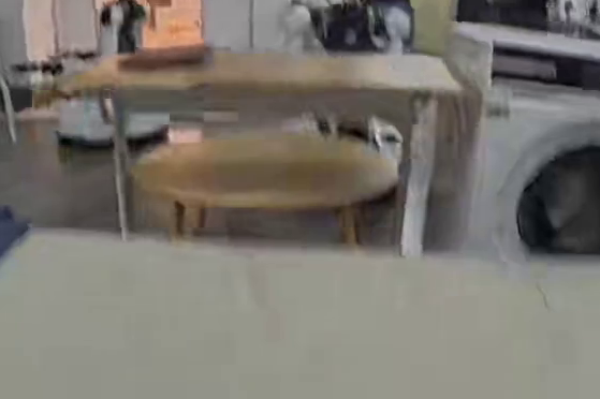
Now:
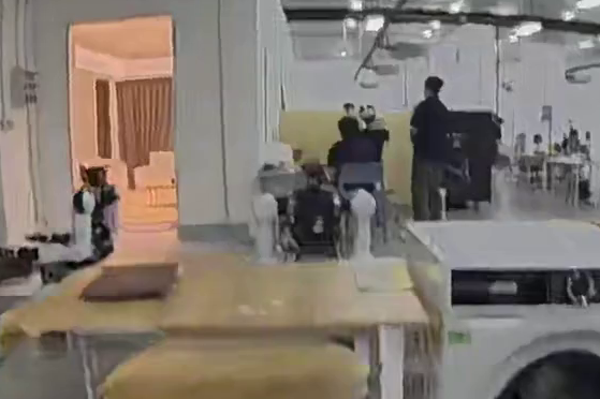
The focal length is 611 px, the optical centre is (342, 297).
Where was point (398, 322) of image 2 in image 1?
[434, 92]
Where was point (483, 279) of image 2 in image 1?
[523, 58]
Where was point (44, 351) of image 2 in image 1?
[69, 163]
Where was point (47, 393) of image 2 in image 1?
[72, 200]
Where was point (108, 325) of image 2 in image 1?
[145, 83]
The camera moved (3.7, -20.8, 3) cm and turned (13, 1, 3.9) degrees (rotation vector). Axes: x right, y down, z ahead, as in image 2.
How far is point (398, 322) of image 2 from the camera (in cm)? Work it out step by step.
Match in image 1: (434, 92)
Lens distortion: too large to triangulate
Depth: about 125.9 cm
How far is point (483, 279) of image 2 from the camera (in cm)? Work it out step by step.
Match in image 1: (523, 58)
Lens distortion: too large to triangulate
Depth: about 124.4 cm
